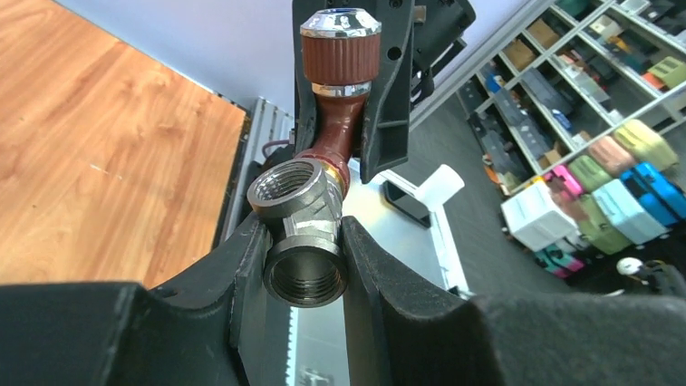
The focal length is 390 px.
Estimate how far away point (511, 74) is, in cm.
516.6
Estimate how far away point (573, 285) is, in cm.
361.2
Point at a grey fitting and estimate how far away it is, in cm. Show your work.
Pixel: (294, 193)
Edges: (287, 161), (316, 306)
Size in pixels = √((316 − 287)² + (306 − 161)²) = 148 px
Real size ≈ 4.9 cm
Distance from the camera = focal length × real size ÷ size in pixels = 390 × 4.9 ÷ 148 = 12.9 cm
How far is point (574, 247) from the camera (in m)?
3.54
